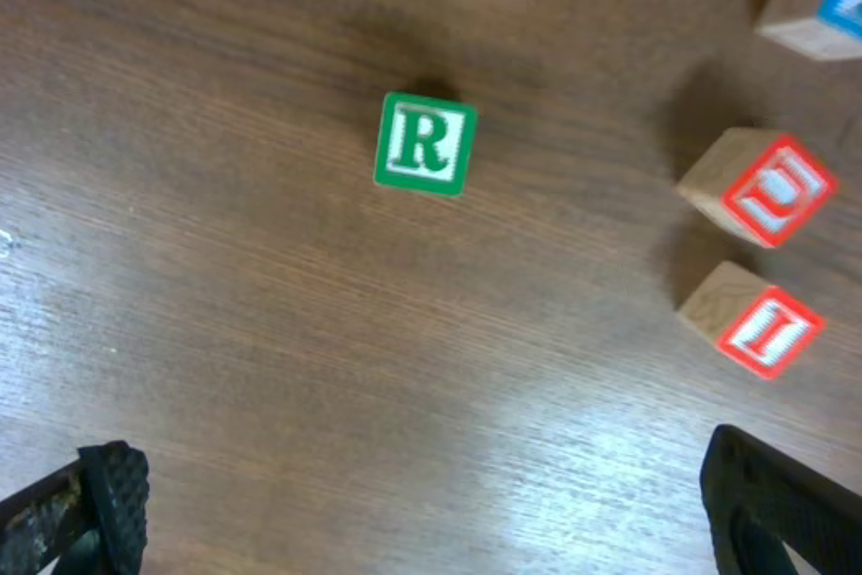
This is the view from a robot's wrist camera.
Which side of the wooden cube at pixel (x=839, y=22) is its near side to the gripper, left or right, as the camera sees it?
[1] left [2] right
[1] left
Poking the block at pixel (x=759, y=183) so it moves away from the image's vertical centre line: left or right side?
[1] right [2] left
[2] left
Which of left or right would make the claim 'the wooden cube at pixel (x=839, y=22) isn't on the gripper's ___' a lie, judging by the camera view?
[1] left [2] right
[2] right
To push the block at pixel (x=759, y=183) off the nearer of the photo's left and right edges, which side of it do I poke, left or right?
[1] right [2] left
[2] left
